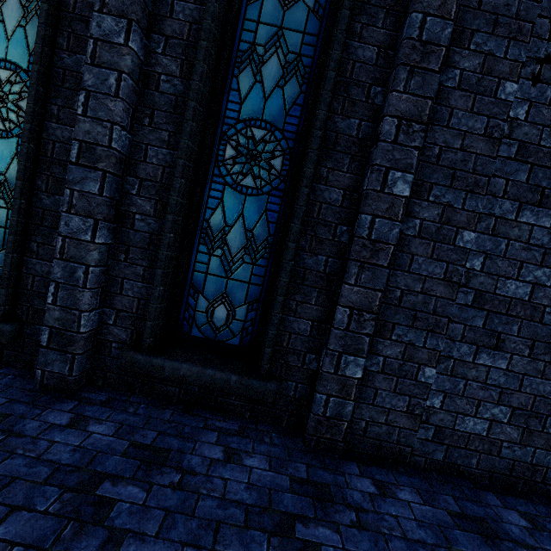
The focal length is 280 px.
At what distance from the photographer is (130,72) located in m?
2.74

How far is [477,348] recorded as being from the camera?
9.73ft

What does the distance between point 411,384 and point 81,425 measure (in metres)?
3.35

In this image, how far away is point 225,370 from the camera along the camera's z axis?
3119 mm

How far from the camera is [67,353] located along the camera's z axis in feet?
9.64

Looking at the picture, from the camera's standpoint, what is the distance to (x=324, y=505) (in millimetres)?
2334

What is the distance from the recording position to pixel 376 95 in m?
2.95

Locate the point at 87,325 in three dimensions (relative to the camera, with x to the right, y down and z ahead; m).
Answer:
(-2.03, 0.53, 2.97)

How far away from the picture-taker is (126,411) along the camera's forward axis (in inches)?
115

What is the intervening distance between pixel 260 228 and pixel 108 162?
1697 mm

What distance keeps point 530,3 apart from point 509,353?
3.50 meters

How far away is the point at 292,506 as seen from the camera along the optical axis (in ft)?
7.41

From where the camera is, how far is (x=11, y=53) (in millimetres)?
3170

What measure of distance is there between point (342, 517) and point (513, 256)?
2.99 metres

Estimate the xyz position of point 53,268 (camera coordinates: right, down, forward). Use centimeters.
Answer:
(-230, -8, 286)

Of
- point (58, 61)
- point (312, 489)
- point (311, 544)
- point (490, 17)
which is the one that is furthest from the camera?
point (58, 61)

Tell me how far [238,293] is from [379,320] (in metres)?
1.64

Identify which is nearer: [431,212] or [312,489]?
[312,489]

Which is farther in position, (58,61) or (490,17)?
(58,61)

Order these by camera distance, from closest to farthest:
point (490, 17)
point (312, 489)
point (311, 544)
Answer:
point (311, 544)
point (312, 489)
point (490, 17)

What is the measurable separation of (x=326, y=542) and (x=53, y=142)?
14.9 feet

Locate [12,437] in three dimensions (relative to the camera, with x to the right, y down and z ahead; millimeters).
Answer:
(-2202, 1359, 2307)
